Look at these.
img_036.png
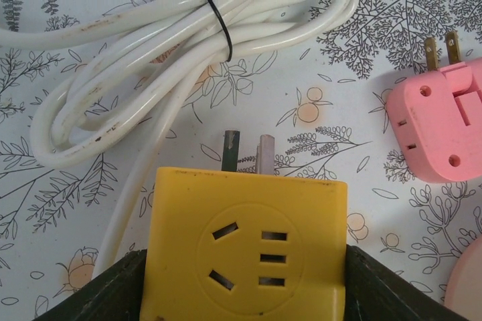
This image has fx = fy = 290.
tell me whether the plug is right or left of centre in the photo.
Right
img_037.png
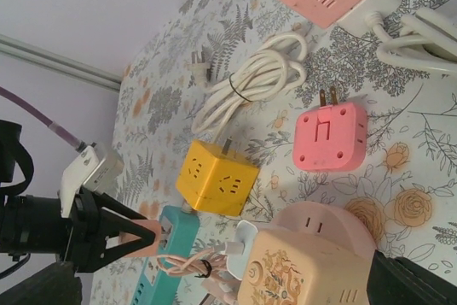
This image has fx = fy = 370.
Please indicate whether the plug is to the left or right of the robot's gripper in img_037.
Right
